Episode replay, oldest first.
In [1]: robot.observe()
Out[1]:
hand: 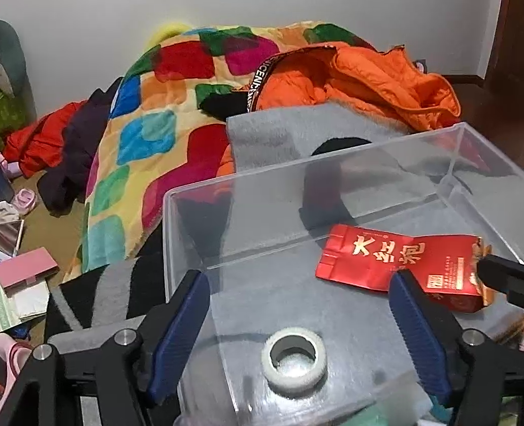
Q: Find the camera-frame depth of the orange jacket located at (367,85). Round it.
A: around 43 centimetres
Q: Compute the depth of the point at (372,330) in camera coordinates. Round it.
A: around 19 centimetres
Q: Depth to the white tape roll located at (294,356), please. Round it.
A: around 19 centimetres
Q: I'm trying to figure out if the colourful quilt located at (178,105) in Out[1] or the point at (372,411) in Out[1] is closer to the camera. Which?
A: the point at (372,411) in Out[1]
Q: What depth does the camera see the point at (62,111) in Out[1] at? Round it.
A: around 91 centimetres
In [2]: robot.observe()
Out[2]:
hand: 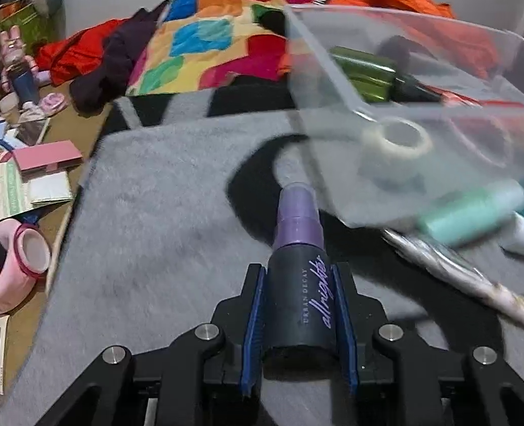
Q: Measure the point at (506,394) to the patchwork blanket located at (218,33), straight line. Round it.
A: around 66 centimetres
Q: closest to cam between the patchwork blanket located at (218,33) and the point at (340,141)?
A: the point at (340,141)
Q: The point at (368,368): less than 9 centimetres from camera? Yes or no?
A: yes
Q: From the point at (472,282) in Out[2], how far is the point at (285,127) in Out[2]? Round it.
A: around 15 centimetres
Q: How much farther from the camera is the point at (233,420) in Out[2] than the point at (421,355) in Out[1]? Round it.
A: 2 centimetres
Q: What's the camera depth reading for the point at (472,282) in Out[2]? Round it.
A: around 12 centimetres
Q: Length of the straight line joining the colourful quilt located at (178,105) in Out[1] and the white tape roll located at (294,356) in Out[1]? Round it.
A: around 58 centimetres
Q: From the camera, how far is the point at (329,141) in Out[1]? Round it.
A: around 33 centimetres
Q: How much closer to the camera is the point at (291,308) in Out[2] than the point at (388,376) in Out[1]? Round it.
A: 7 centimetres
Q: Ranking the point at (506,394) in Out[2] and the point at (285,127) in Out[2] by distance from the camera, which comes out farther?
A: the point at (285,127) in Out[2]
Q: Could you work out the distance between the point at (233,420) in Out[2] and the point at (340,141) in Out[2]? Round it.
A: around 13 centimetres
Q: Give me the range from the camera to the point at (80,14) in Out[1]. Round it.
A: around 115 centimetres
